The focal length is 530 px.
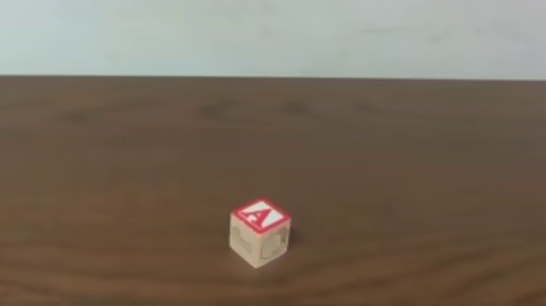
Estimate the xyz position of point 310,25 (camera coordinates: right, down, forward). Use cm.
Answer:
(4.1, -14.7, 61.9)

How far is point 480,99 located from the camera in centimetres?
61.6

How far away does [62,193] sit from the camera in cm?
40.1

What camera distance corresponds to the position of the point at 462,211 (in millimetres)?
433

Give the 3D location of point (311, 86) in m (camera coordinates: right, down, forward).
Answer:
(0.042, -0.076, 0.614)

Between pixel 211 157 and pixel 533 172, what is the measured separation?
0.923 ft

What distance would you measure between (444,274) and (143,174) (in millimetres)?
242

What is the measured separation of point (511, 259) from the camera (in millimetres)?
389

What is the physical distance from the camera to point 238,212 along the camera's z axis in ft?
1.160

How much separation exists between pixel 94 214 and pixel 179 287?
0.099m

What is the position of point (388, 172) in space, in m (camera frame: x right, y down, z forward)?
(0.097, 0.017, 0.473)

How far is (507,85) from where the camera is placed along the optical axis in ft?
2.160

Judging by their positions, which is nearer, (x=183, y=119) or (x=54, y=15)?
(x=183, y=119)

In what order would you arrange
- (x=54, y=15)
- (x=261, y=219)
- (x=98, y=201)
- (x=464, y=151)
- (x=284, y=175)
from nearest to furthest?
(x=261, y=219), (x=98, y=201), (x=284, y=175), (x=464, y=151), (x=54, y=15)

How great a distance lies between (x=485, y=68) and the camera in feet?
2.220

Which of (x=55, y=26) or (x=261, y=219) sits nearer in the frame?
(x=261, y=219)

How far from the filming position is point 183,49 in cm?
61.3

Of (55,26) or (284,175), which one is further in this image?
(55,26)

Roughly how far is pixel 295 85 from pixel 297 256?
0.949 ft

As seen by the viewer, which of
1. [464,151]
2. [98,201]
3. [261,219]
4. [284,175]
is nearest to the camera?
[261,219]

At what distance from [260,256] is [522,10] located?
1.555ft

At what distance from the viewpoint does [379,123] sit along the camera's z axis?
0.548 m

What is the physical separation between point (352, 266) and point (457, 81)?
0.371 metres
